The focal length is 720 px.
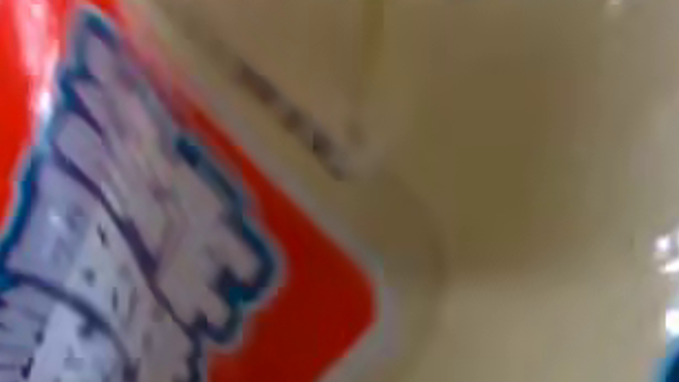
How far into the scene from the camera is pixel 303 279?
0.227 ft

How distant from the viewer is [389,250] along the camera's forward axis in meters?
0.069

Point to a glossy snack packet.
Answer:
[422, 195]

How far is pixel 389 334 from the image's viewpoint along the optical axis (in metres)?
0.068

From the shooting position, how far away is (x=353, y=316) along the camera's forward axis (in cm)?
6.9

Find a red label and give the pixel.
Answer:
[89,305]
